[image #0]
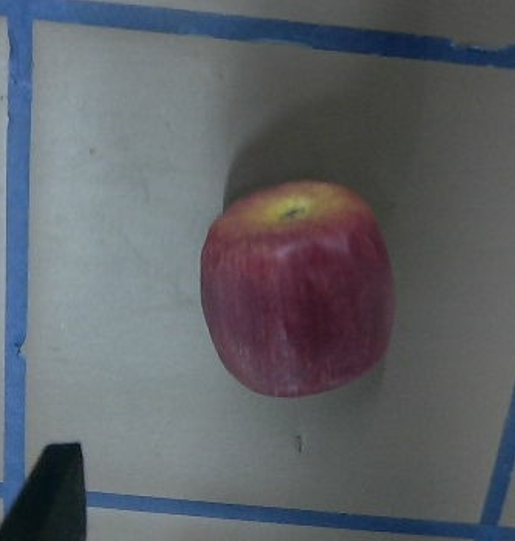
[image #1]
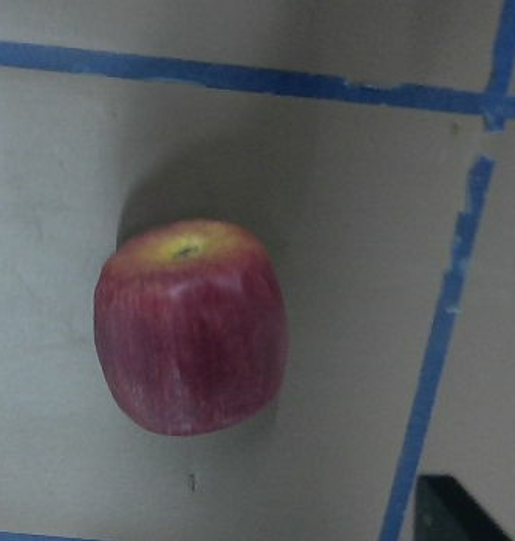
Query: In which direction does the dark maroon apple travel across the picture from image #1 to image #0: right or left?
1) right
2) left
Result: 1
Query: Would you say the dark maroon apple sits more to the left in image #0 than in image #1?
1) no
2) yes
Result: 1
